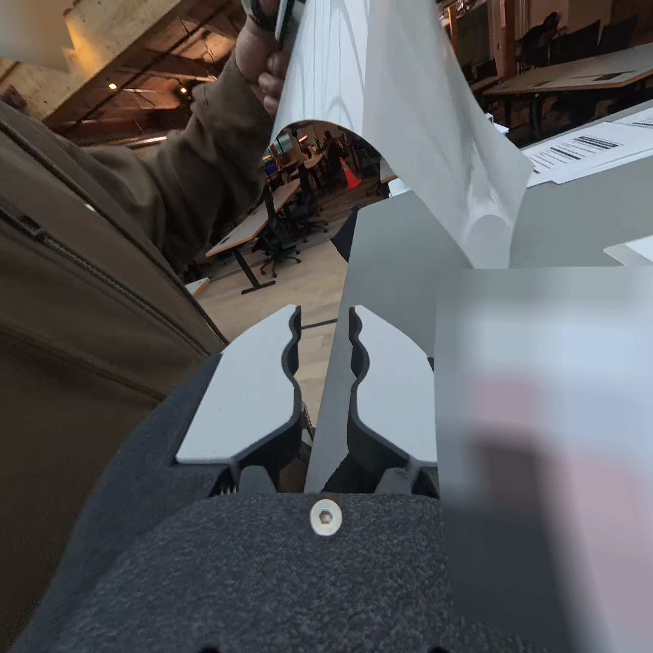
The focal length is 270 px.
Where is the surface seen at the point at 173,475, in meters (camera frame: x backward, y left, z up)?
(-0.059, 0.033, -0.032)

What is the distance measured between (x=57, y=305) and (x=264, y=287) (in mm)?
3811

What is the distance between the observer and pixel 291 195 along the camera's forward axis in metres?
4.610

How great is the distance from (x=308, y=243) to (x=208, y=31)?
4138 mm

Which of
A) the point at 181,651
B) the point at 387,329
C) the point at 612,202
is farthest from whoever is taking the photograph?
the point at 612,202

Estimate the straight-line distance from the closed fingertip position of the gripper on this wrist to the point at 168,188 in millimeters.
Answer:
363

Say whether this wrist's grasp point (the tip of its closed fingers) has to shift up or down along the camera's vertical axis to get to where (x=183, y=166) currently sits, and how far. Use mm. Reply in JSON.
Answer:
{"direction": "up", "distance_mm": 207}

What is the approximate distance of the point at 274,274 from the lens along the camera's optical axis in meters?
4.016

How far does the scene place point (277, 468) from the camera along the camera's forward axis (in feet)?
0.243

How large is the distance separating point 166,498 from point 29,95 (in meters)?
5.901

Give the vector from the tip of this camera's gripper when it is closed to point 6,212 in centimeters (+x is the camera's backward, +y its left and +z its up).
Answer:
(-3.2, 20.5, 6.5)

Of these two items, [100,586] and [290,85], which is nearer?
[100,586]

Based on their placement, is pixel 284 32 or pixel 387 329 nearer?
pixel 387 329

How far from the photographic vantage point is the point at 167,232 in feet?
1.290

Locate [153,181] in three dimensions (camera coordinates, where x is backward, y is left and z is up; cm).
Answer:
(-37.0, 23.3, 19.6)

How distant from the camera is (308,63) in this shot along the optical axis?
16.5cm

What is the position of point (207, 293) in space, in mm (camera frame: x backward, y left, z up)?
(-4746, 2059, 569)

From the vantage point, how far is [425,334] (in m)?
0.290

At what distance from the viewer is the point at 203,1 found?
3506 mm

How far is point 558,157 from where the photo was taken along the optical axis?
495 millimetres

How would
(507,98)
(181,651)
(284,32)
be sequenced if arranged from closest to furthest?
(181,651), (284,32), (507,98)

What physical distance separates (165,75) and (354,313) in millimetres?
6977

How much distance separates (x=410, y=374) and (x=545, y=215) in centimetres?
43.0

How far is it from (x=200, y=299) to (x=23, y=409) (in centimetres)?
497.3

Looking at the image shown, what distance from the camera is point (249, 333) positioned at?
10.5 cm

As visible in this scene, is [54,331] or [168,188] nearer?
[54,331]

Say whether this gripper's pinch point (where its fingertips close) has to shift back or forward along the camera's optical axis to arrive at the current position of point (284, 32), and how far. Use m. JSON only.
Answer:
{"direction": "forward", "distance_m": 0.101}
